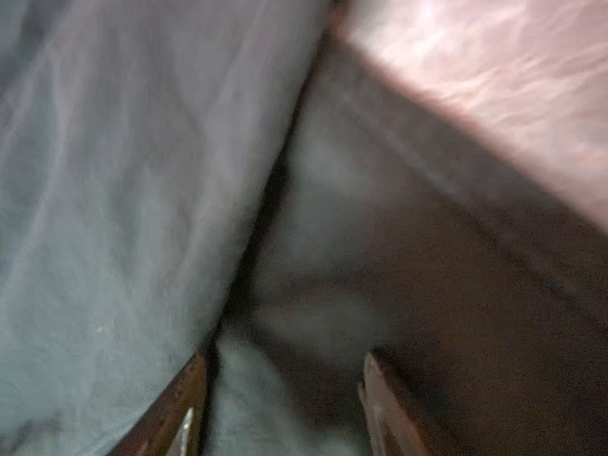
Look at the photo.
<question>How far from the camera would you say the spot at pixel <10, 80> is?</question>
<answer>6.1 in, roughly.</answer>
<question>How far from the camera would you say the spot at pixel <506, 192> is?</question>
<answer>3.6 in, roughly.</answer>
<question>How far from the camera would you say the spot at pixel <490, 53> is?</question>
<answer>3.7 in, roughly.</answer>
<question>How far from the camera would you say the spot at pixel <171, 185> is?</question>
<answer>4.3 in, roughly.</answer>
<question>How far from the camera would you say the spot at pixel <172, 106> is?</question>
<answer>4.4 in, roughly.</answer>
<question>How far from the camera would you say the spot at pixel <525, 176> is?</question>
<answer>3.6 in, roughly.</answer>
